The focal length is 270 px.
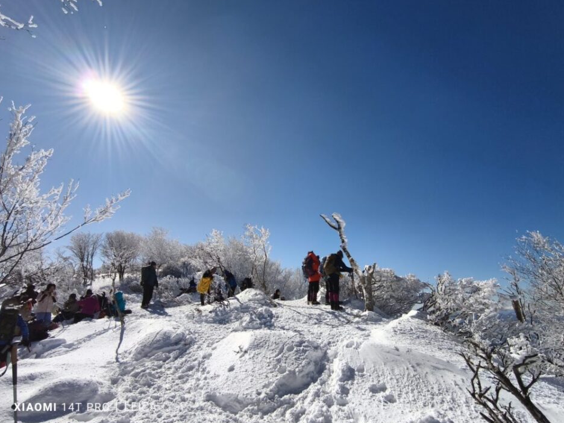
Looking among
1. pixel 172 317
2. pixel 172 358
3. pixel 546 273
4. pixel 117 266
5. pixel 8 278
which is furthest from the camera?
pixel 117 266

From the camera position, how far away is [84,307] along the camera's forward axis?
34.9 feet

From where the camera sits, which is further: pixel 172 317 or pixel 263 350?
pixel 172 317

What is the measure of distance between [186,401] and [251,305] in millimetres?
4418

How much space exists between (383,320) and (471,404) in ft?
12.1

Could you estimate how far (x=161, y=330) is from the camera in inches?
210

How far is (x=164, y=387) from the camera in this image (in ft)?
13.0

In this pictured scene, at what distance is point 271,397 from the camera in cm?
353

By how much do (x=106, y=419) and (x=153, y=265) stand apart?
7.29 metres

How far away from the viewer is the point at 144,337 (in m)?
5.30

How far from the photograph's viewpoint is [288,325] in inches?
244

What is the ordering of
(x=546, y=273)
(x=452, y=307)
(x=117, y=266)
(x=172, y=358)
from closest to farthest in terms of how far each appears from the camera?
(x=172, y=358) → (x=452, y=307) → (x=546, y=273) → (x=117, y=266)

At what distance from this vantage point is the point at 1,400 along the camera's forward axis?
347cm

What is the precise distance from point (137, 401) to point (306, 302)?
675 cm

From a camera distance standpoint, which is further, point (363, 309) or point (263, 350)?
point (363, 309)

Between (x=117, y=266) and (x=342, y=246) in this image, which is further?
(x=117, y=266)

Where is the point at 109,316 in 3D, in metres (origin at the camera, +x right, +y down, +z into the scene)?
(-5.82, 3.59, 9.15)

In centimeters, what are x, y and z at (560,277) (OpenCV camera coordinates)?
(1104, 265, 1057)

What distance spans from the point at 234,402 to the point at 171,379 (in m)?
1.24

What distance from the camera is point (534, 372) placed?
4.61m

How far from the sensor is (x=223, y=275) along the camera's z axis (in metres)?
11.5

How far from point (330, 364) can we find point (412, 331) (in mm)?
1994

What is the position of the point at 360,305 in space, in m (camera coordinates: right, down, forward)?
(2.49, 2.99, 8.48)
